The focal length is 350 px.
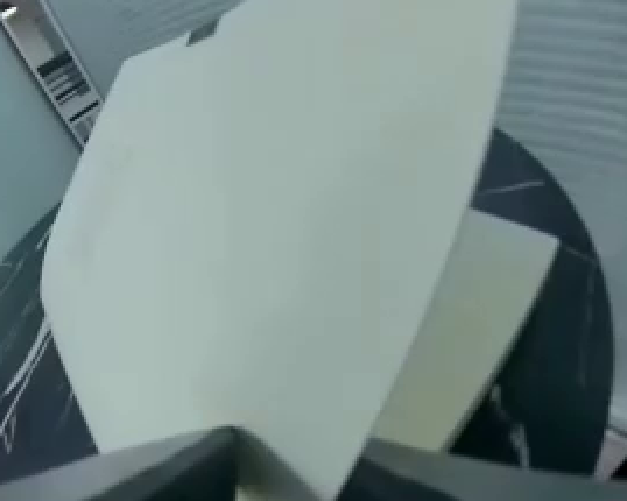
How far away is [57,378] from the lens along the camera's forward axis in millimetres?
281

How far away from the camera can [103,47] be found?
34.28 inches

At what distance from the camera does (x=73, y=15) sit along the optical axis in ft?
2.693

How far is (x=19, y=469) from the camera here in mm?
218

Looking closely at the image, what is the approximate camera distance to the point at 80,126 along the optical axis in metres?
1.897

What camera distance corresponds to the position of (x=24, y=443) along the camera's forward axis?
0.236 metres

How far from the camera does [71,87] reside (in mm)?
1812

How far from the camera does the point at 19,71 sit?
1370 millimetres

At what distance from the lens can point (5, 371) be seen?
0.302 metres
